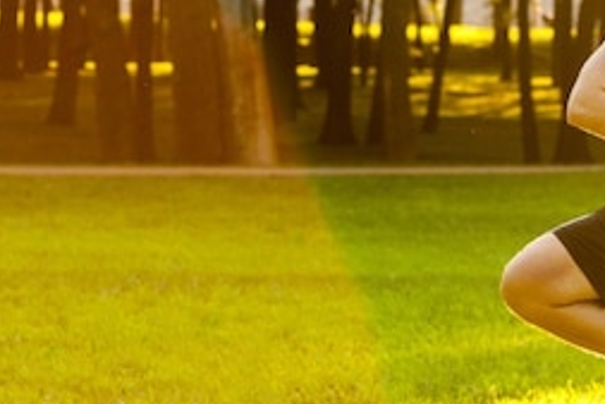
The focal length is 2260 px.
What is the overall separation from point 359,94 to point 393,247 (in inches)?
1433

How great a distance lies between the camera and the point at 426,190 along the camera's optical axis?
27.3 m

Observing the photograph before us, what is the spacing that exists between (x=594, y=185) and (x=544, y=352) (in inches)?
616

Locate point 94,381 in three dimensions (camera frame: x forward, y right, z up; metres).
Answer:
(12.07, -1.10, -0.95)

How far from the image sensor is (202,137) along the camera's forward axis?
31345mm

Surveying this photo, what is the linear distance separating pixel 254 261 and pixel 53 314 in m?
4.02

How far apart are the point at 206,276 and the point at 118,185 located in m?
8.54

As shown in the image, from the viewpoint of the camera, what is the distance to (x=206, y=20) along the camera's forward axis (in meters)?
29.7

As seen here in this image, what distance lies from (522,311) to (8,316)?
815 cm

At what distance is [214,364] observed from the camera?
1271cm

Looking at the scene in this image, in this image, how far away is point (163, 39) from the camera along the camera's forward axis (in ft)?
224

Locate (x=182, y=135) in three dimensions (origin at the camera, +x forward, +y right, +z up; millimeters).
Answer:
(31717, -1672, 939)

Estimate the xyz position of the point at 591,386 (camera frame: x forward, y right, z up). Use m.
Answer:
(11.94, 1.53, -0.98)

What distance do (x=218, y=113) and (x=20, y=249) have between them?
39.3 feet

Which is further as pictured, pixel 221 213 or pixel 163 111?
pixel 163 111

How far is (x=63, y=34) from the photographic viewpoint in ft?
142

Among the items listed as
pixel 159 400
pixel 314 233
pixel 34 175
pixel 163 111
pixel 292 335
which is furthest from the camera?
pixel 163 111

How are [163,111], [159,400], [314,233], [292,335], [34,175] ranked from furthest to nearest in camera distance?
[163,111] > [34,175] > [314,233] > [292,335] > [159,400]

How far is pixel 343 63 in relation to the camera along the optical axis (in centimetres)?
4010

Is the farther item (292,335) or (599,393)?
(292,335)

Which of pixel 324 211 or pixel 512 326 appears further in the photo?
pixel 324 211

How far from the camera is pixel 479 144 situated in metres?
43.4

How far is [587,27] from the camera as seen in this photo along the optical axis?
126ft
